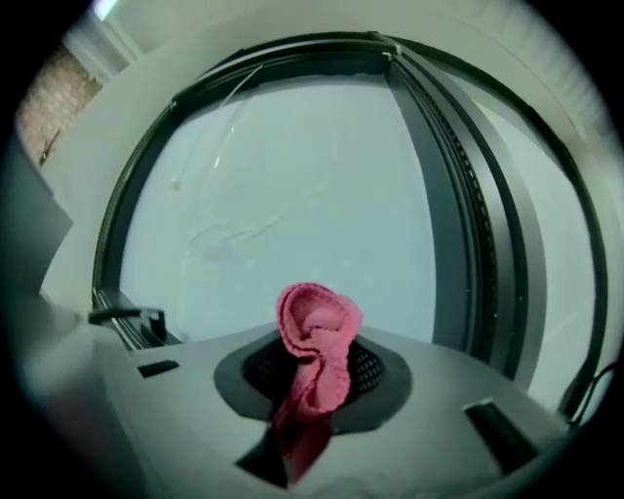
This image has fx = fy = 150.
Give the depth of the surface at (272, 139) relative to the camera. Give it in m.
0.233 m
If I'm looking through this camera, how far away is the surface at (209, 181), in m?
0.238 m
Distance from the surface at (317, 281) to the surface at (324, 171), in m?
0.153 m
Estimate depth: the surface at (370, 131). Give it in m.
0.204 m
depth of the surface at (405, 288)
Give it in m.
0.147 m
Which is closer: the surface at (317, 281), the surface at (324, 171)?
the surface at (317, 281)
